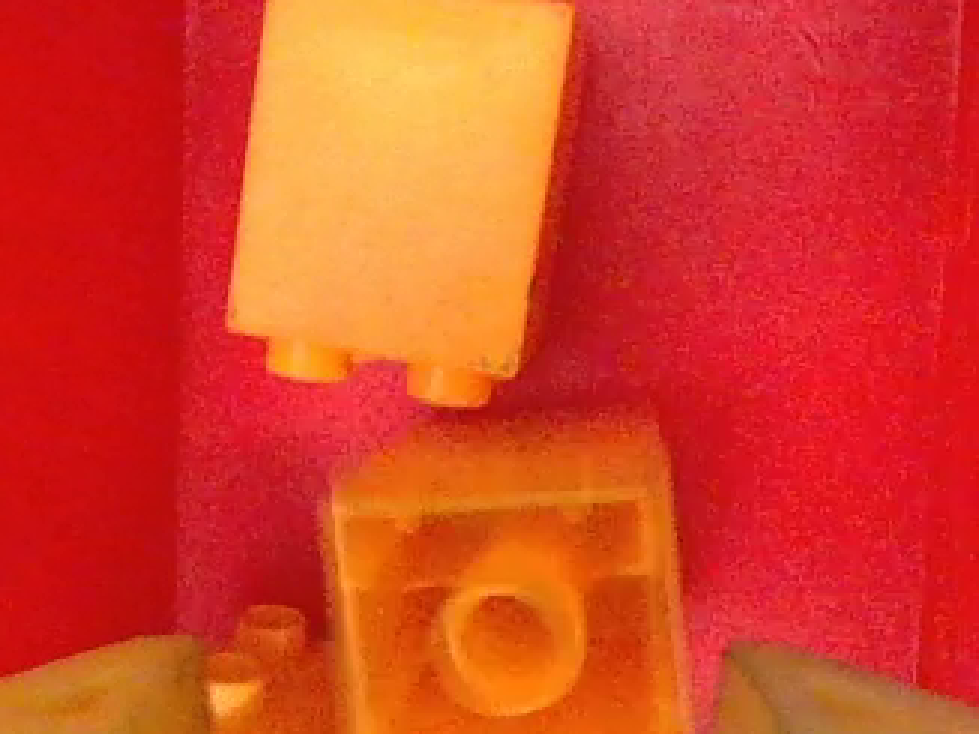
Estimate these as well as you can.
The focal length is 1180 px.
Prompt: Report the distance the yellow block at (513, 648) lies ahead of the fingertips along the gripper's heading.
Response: Around 2.0 cm forward.

